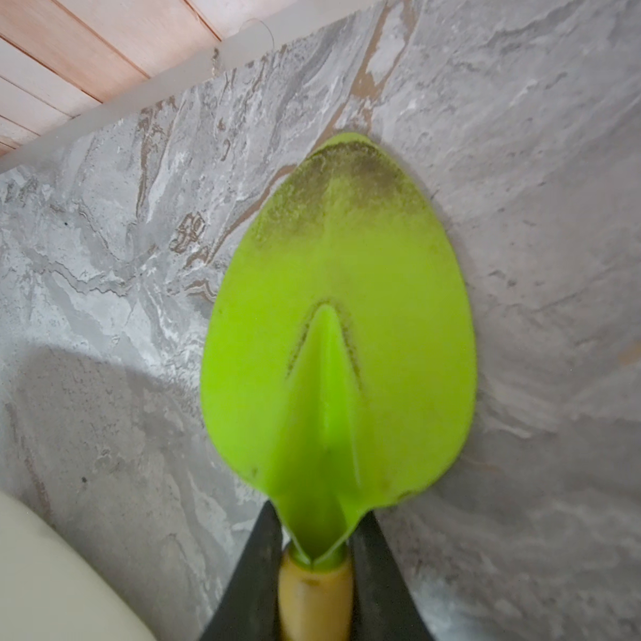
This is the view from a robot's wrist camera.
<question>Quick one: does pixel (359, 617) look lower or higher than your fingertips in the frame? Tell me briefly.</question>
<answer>In the frame, pixel (359, 617) appears lower than the fingertips.</answer>
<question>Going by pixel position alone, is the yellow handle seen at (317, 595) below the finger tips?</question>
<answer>Yes.</answer>
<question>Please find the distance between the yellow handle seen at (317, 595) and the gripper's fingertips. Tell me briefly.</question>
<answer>The gap from the gripper tips to the yellow handle seen at (317, 595) is around 2.9cm.</answer>
